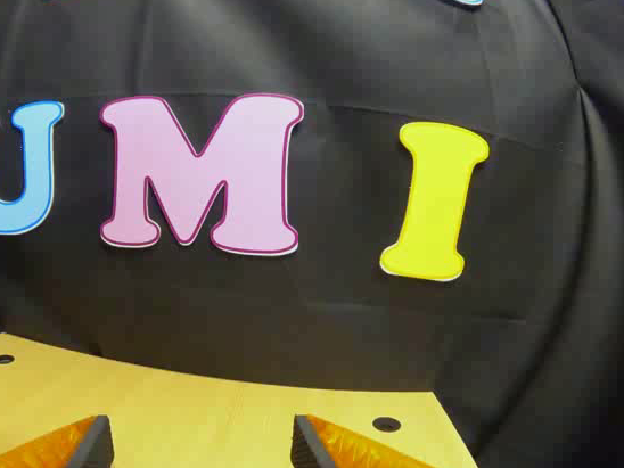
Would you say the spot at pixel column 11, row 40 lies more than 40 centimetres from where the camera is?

Yes

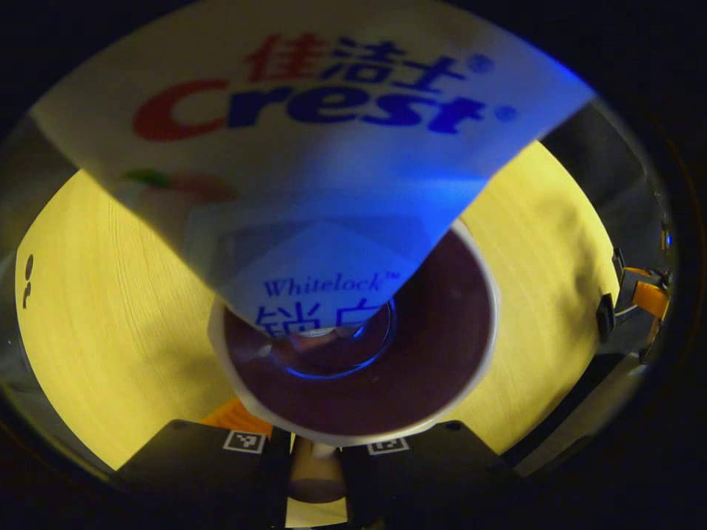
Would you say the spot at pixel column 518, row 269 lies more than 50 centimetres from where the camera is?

No

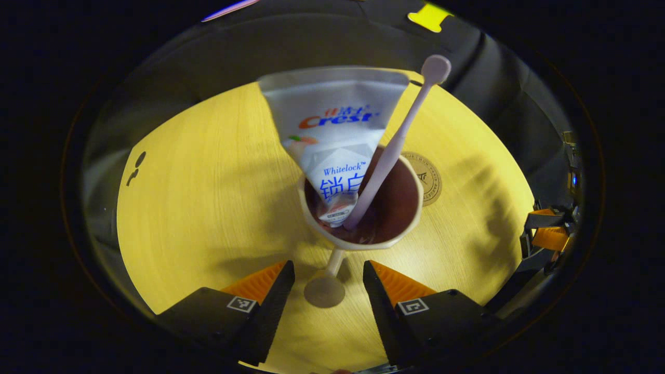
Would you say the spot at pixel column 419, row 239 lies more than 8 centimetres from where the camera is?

Yes

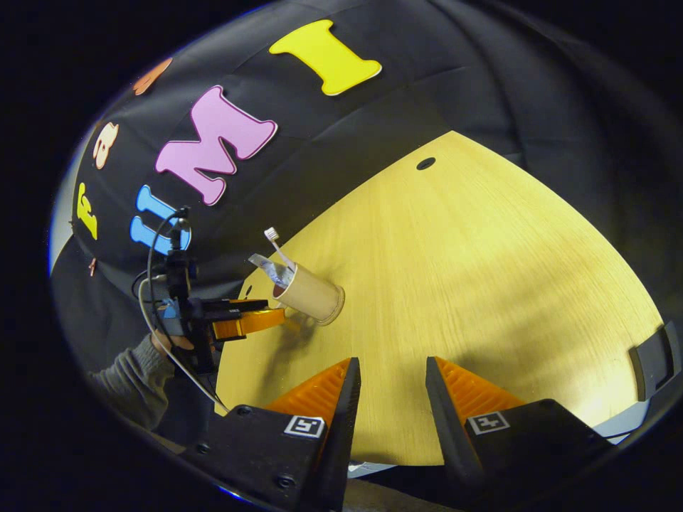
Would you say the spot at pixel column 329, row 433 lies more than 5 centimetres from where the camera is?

Yes

